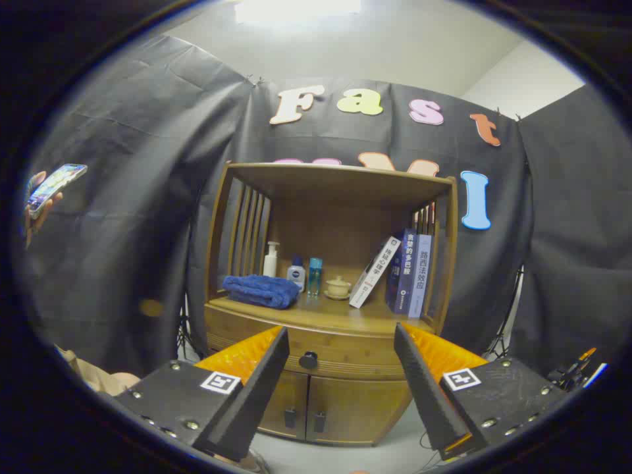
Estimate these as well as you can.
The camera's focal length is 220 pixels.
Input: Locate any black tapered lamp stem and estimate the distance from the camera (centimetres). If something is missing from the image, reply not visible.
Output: not visible
Input: Where along the depth axis is the point at x=189, y=303, counting from the camera in centimetres?
Output: The point at x=189, y=303 sits about 85.0 cm away.
Input: Distance from camera to the closed drawer near x=338, y=359: does it exceed 26 cm? If something is missing from the image, reply not visible.
Output: yep
Input: please estimate depth for the point at x=473, y=295
Answer in centimetres.
Output: Maybe 71.4 cm.
